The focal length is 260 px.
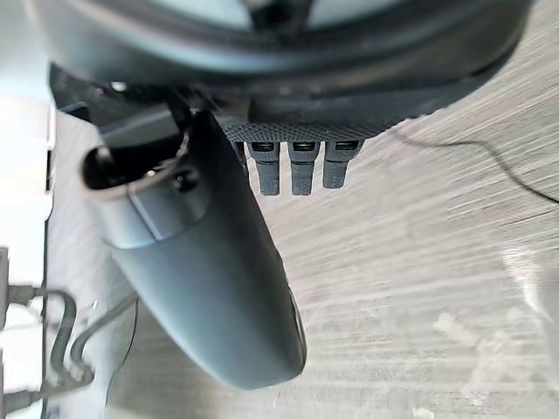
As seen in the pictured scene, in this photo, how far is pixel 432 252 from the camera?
576mm

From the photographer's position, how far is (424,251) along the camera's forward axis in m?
0.58

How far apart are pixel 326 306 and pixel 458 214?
0.40 meters

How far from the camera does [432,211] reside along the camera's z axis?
582 mm

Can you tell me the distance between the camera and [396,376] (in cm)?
60.1

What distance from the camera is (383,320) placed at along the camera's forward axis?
629mm

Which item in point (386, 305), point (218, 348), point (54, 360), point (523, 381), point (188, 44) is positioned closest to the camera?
point (188, 44)

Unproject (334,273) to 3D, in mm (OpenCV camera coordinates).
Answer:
(139, 167, 719)

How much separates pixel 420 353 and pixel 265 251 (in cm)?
66.1

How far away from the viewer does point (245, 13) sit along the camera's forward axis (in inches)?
1.53

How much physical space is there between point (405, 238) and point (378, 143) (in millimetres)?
247

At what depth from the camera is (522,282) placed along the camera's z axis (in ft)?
1.57

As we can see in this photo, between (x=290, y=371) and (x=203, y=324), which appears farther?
(x=290, y=371)

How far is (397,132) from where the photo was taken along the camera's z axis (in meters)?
0.64

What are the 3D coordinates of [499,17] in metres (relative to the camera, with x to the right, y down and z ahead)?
(0.038, -0.034, 0.045)

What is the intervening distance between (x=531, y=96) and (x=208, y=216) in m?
0.69

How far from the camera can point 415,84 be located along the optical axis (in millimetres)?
52

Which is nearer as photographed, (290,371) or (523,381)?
(290,371)

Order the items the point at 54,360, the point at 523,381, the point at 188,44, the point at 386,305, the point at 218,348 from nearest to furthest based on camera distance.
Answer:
the point at 188,44 → the point at 218,348 → the point at 523,381 → the point at 386,305 → the point at 54,360

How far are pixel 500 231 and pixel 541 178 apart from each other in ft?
0.38

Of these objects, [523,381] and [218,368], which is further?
[523,381]

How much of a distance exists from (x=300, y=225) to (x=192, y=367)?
78.1 cm

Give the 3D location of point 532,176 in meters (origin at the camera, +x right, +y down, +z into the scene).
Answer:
(0.458, -0.065, 0.481)
